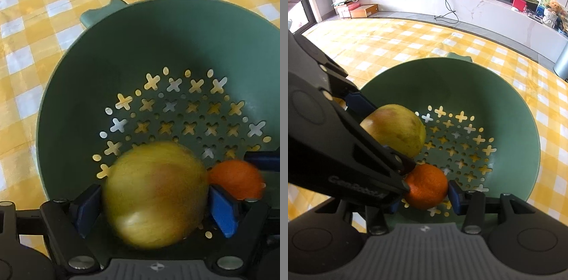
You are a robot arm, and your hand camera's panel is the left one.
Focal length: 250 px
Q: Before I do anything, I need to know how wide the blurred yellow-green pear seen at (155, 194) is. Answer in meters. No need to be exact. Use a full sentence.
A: The estimated width of the blurred yellow-green pear seen at (155, 194) is 0.06 meters.
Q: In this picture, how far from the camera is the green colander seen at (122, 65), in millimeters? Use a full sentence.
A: The depth of the green colander seen at (122, 65) is 197 millimeters.
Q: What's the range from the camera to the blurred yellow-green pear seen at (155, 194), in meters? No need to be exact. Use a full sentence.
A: The blurred yellow-green pear seen at (155, 194) is at a depth of 0.12 meters.
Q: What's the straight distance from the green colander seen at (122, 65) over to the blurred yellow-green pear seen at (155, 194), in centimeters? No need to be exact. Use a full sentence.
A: The blurred yellow-green pear seen at (155, 194) lies at a distance from the green colander seen at (122, 65) of about 12 centimeters.
